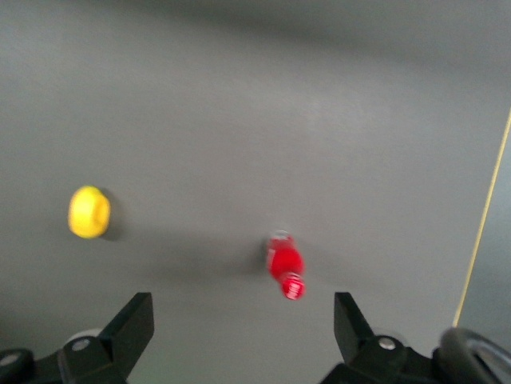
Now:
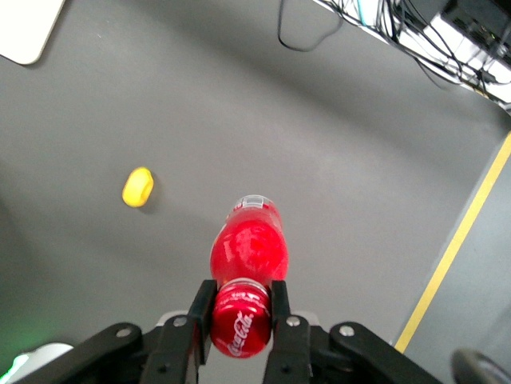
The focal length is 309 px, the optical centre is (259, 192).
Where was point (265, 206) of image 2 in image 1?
moved
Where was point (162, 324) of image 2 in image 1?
on the gripper
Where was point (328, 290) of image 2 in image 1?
[364, 267]
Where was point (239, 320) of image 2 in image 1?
moved
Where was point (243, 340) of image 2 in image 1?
moved
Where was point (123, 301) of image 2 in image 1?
hidden
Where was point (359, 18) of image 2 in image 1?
out of view
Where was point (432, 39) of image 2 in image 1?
out of view
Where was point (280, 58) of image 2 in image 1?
out of view
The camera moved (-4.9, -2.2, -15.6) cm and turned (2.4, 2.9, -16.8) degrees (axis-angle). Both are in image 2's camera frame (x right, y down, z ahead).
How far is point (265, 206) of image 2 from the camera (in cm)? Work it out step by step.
Same point in image 1: it moved, so can't triangulate
Estimated depth ≈ 21.9 cm
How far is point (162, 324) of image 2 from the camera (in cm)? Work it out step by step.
Same point in image 1: it moves with the camera, so can't triangulate
Estimated depth ≈ 10.8 cm
